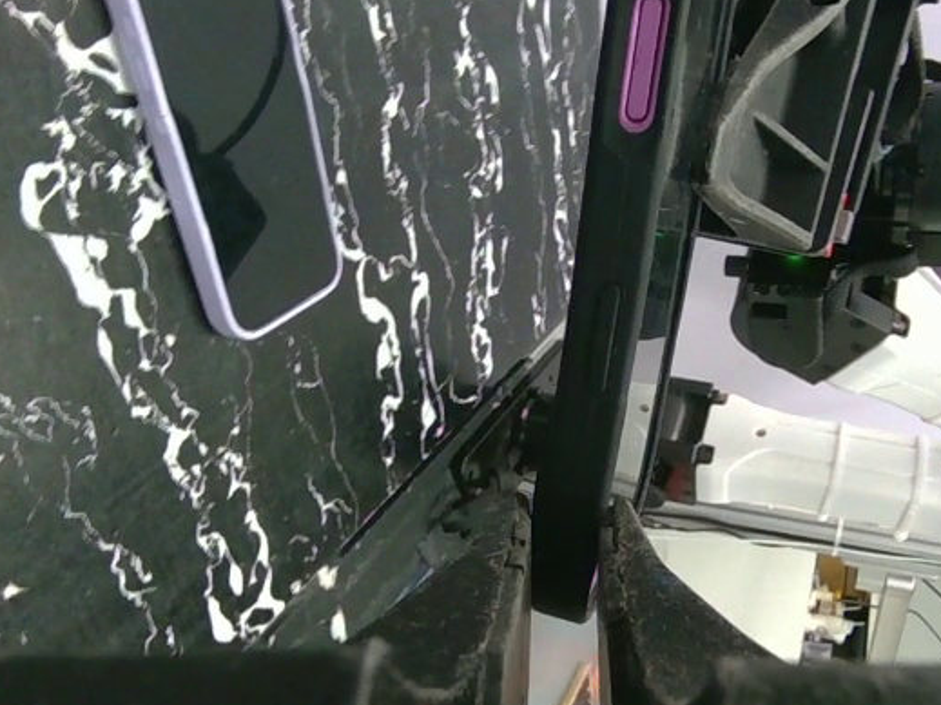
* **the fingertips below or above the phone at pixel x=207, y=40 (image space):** below
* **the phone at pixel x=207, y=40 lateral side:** left
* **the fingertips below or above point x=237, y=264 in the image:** below
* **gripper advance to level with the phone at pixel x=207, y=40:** 8 inches
